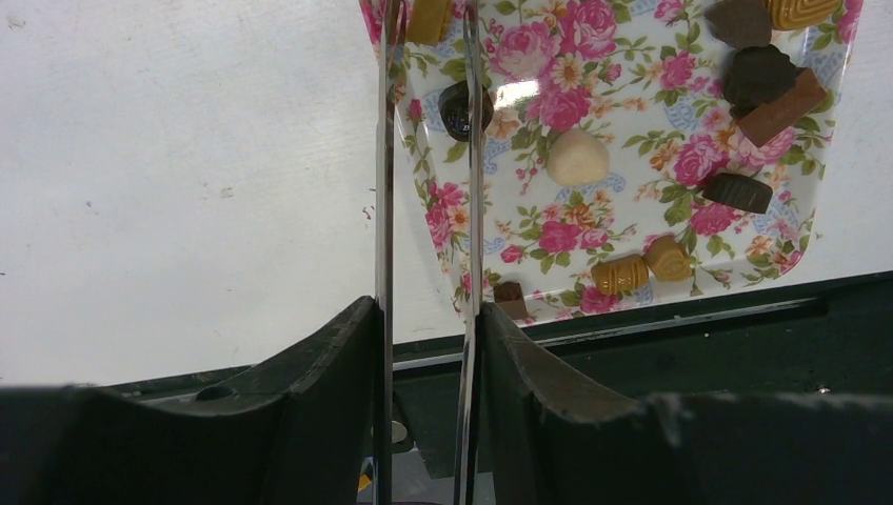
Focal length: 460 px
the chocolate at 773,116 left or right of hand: right
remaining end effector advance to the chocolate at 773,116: 12 centimetres
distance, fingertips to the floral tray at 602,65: 16 centimetres
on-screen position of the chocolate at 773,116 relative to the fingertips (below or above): above
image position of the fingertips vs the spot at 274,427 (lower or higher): higher
